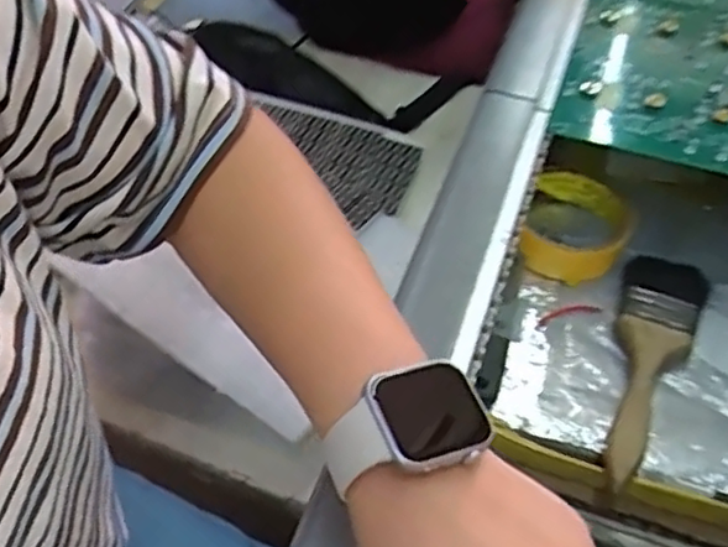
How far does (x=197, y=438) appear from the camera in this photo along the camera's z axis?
1.981 ft

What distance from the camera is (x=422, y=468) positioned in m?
0.263

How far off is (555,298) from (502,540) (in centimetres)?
31.0

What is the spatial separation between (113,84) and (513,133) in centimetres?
26.8

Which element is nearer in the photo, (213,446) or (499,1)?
(213,446)

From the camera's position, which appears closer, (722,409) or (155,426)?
(722,409)

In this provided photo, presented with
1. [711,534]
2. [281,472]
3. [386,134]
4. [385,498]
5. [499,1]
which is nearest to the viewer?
[385,498]

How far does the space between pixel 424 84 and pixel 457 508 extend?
74.5cm

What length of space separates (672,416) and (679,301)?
82 mm

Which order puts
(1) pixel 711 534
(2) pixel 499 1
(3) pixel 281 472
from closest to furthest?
(1) pixel 711 534 < (3) pixel 281 472 < (2) pixel 499 1

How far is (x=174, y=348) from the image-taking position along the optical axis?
1.655 ft

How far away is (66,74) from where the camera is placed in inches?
11.65

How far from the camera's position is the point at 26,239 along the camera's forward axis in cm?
31.1

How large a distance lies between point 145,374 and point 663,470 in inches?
14.73

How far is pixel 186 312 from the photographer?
20.43 inches

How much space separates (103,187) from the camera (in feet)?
1.113

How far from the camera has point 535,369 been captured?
50.7 centimetres

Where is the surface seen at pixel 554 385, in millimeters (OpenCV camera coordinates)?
(118, 70, 495)

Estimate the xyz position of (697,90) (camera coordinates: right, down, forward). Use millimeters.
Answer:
(231, -127, 558)

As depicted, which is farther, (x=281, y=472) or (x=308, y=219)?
(x=281, y=472)

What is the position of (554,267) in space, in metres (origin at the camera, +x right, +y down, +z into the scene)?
(0.132, -0.004, 0.551)

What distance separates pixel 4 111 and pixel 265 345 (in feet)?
0.475

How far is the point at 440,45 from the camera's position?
3.125 ft
